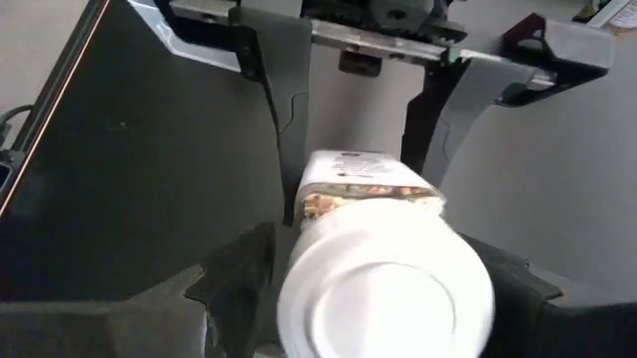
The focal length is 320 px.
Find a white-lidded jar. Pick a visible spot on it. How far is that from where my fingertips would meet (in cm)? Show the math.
Where the fingertips would meet: pixel (355, 234), depth: about 10.9 cm
White-lidded jar: pixel (385, 296), depth: about 5.9 cm
Ahead = object depth - fingertip depth = 5.9 - 10.9 = -5.0 cm
Right of the fingertips: about 0.1 cm
Down from the fingertips: about 0.3 cm
Distance = sqrt(ahead^2 + right^2 + down^2) = sqrt((-5.0)^2 + 0.1^2 + 0.3^2) = 5.0 cm
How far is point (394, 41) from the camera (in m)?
0.134
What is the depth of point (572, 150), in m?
0.373
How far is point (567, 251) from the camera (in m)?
0.337
